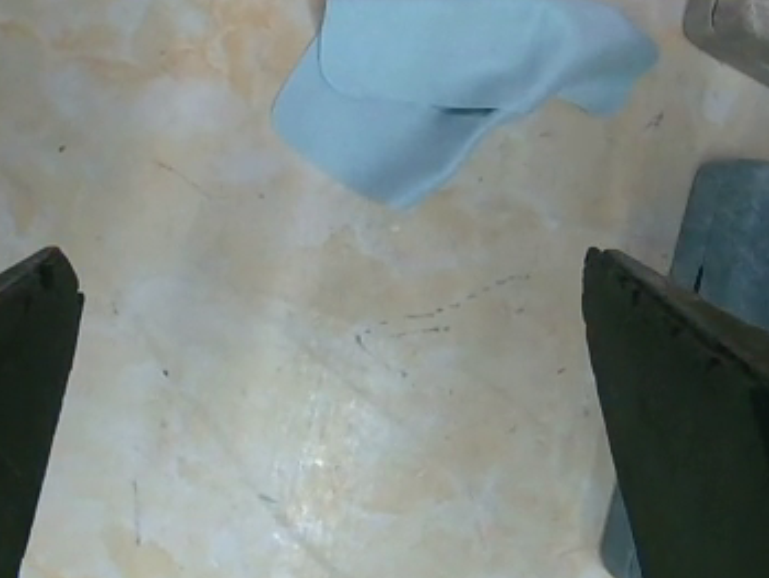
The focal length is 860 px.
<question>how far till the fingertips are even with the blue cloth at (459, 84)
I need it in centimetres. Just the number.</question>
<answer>12.1</answer>
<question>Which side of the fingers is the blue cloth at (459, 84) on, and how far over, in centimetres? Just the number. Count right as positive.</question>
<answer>4.2</answer>
